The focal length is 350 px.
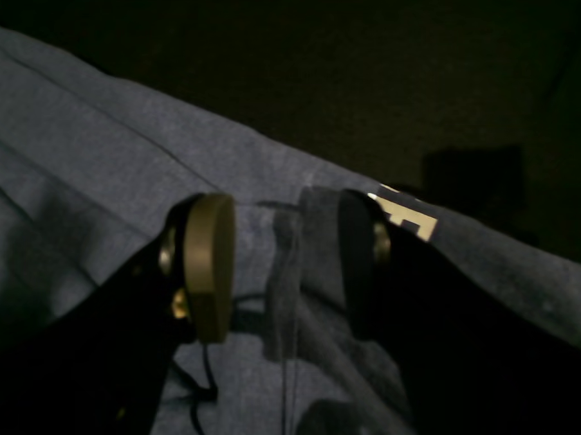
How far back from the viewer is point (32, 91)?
0.239 metres

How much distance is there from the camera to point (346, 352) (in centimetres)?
16.8

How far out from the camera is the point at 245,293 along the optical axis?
0.183 meters

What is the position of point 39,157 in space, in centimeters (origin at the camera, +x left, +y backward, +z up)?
(16.8, -23.1, 4.0)

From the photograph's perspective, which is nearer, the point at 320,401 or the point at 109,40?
the point at 320,401

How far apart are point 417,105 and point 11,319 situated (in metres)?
0.278

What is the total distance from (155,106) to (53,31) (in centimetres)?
10.8

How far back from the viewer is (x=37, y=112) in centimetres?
23.6

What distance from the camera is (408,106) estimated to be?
7.50 inches

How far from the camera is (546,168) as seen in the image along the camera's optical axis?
0.174 meters

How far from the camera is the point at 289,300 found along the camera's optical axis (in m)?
0.176

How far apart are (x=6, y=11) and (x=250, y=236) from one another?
0.263 metres

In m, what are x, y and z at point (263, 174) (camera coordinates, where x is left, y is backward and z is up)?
(0.015, -0.198, 0.024)

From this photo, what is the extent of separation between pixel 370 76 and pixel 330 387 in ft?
0.537

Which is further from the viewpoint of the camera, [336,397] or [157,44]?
[157,44]

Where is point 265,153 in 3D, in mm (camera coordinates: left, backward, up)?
(14, -200, 36)

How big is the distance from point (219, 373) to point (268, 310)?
0.044m

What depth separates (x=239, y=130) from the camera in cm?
20.5

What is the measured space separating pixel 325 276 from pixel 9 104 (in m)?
0.249

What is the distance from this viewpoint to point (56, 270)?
0.717 ft
